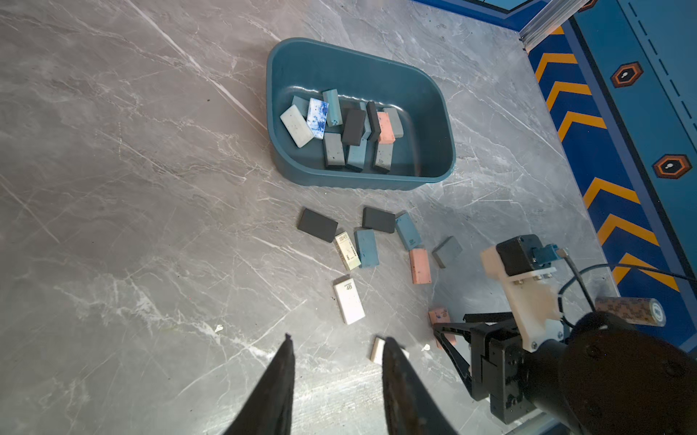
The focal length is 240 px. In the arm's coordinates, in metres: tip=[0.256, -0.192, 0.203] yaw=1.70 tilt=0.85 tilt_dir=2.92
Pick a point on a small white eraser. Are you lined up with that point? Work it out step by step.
Small white eraser: pixel (347, 295)
Going straight down, the gripper lands at: (277, 318)
Gap right in the image ≈ 0.077 m
Gap up in the image ≈ 0.022 m
Image right, in the arm's axes = (cos(yaw), sin(yaw)) = (cos(1.70), sin(1.70)) = (-0.129, 0.992)
Image up, in the arm's axes = (-sin(yaw), cos(yaw)) = (-0.992, -0.129)
Move = gap right × image right + gap up × image up = 0.077 × (-0.129, 0.992) + 0.022 × (-0.992, -0.129) = (-0.032, 0.074) m
Target = tip + move = (0.256, -0.192) + (-0.032, 0.074) = (0.224, -0.118) m
Distance to move = √((-0.032)² + 0.074²) = 0.081 m
Lined up (within 0.02 m)? 0.081 ≥ 0.02, so no
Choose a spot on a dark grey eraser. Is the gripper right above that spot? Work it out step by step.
Dark grey eraser: pixel (354, 121)
Going straight down, the gripper lands at: (277, 318)
Gap right in the image ≈ 0.081 m
Gap up in the image ≈ 0.232 m
Image right, in the arm's axes = (cos(yaw), sin(yaw)) = (cos(1.70), sin(1.70)) = (-0.129, 0.992)
Image up, in the arm's axes = (-sin(yaw), cos(yaw)) = (-0.992, -0.129)
Move = gap right × image right + gap up × image up = 0.081 × (-0.129, 0.992) + 0.232 × (-0.992, -0.129) = (-0.241, 0.050) m
Target = tip + move = (0.256, -0.192) + (-0.241, 0.050) = (0.015, -0.142) m
Distance to move = √((-0.241)² + 0.050²) = 0.246 m
Lined up (within 0.02 m)? 0.246 ≥ 0.02, so no
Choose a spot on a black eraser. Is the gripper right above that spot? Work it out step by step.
Black eraser: pixel (316, 224)
Going straight down, the gripper lands at: (277, 318)
Gap right in the image ≈ 0.037 m
Gap up in the image ≈ 0.099 m
Image right, in the arm's axes = (cos(yaw), sin(yaw)) = (cos(1.70), sin(1.70)) = (-0.129, 0.992)
Image up, in the arm's axes = (-sin(yaw), cos(yaw)) = (-0.992, -0.129)
Move = gap right × image right + gap up × image up = 0.037 × (-0.129, 0.992) + 0.099 × (-0.992, -0.129) = (-0.103, 0.024) m
Target = tip + move = (0.256, -0.192) + (-0.103, 0.024) = (0.153, -0.168) m
Distance to move = √((-0.103)² + 0.024²) = 0.106 m
Lined up (within 0.02 m)? 0.106 ≥ 0.02, so no
